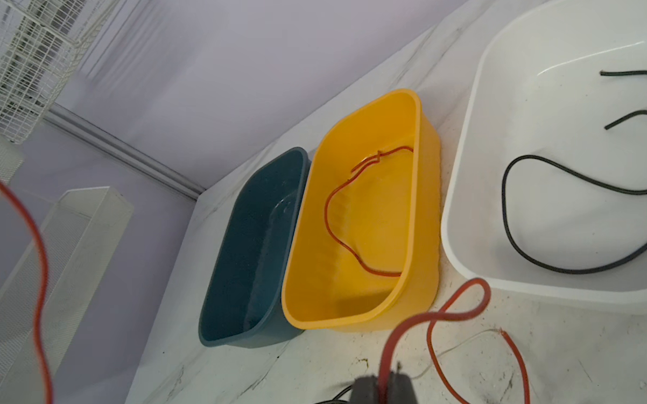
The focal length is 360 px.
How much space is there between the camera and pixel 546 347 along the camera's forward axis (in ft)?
0.777

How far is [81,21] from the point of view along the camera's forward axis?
2.105 ft

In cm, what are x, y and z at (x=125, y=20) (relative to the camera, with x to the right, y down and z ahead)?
(-31.6, -28.0, 64.0)

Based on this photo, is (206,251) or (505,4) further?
(206,251)

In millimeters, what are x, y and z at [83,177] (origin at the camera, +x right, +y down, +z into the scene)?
(-482, -51, 832)

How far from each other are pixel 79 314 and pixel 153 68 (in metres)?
0.405

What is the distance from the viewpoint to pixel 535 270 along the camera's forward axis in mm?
259

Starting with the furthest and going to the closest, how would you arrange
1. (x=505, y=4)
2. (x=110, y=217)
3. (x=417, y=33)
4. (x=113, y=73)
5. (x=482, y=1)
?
1. (x=113, y=73)
2. (x=110, y=217)
3. (x=417, y=33)
4. (x=482, y=1)
5. (x=505, y=4)

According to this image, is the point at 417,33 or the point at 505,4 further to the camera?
the point at 417,33

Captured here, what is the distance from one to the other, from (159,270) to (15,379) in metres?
0.331

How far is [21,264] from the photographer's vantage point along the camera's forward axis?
0.698 metres

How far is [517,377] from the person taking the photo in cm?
24.4

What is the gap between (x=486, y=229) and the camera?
287 millimetres

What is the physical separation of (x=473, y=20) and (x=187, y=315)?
0.645 m

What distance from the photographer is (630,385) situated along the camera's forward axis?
0.195 metres

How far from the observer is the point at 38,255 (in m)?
0.715

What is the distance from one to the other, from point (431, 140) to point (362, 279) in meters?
0.160

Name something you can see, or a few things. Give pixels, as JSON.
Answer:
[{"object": "red-orange cable", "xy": [427, 316]}]
